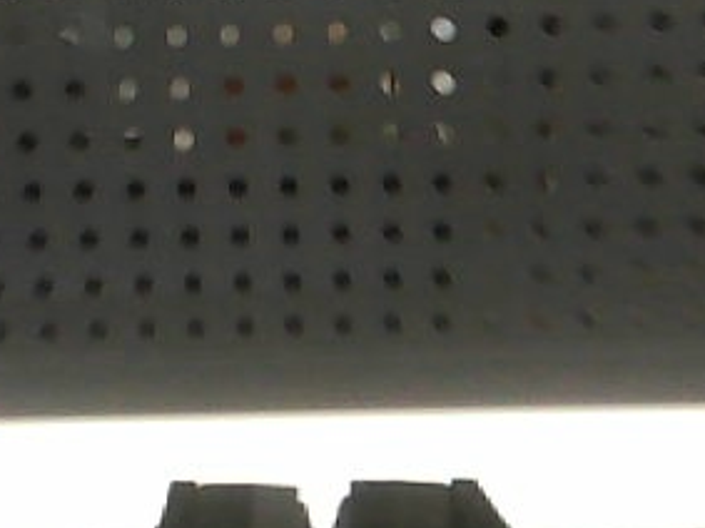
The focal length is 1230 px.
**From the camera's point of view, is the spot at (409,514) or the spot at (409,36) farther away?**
spot at (409,36)

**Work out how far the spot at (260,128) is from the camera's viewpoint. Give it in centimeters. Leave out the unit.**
38

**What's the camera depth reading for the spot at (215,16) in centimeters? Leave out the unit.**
36

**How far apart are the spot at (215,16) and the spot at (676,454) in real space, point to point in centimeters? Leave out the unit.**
20

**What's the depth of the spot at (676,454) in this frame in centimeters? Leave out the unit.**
40

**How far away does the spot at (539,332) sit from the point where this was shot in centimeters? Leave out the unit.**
40

